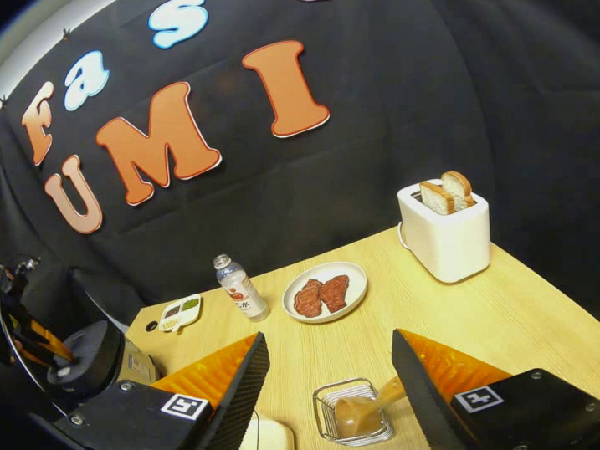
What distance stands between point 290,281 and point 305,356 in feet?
0.980

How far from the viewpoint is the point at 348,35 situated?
0.558 meters

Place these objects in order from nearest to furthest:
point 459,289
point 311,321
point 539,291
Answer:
point 539,291, point 459,289, point 311,321

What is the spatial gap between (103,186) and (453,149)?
3.707ft

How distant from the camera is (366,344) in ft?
1.373

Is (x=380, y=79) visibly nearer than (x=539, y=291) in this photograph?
No

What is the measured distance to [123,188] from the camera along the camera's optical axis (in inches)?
28.42

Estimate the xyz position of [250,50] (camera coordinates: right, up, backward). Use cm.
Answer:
(-14.5, 52.8, -57.4)

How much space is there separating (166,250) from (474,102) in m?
1.144

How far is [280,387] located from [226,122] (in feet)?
2.324

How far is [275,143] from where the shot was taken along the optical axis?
695mm

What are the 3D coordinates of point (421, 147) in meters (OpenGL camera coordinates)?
(0.352, 0.257, -0.702)

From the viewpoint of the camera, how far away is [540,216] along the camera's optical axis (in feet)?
1.788

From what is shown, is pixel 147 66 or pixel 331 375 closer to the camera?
pixel 331 375

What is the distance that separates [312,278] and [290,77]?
0.600 meters

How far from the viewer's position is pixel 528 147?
0.503m

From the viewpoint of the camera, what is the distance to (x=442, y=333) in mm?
365

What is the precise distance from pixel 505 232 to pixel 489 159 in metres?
0.285

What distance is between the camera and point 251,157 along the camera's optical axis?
2.332 ft

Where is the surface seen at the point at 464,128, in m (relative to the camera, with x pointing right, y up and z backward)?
(0.502, 0.337, -0.666)

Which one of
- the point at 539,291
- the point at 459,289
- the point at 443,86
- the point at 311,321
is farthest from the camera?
the point at 443,86

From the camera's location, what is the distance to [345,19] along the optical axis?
536mm
